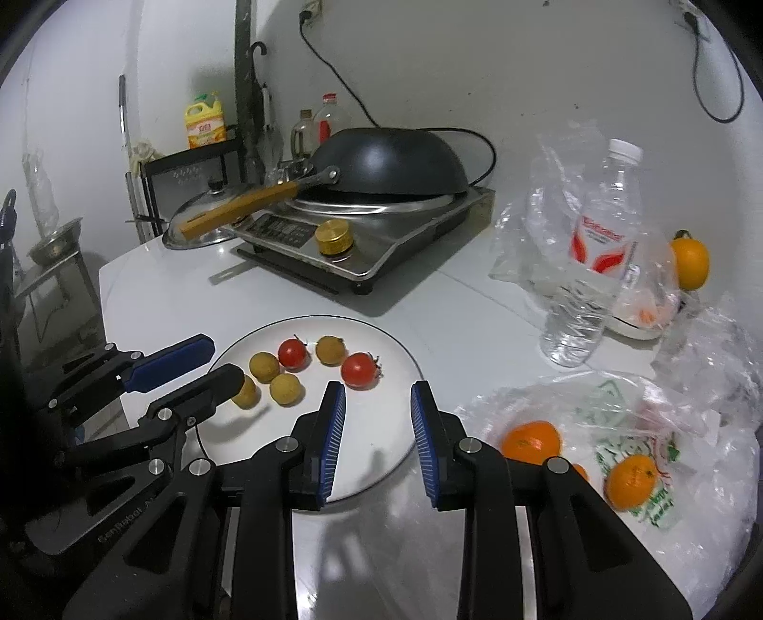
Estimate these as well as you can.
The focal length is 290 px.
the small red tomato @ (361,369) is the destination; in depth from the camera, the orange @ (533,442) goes farther
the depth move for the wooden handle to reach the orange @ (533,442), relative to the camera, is closer
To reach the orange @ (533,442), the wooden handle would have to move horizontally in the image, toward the right.
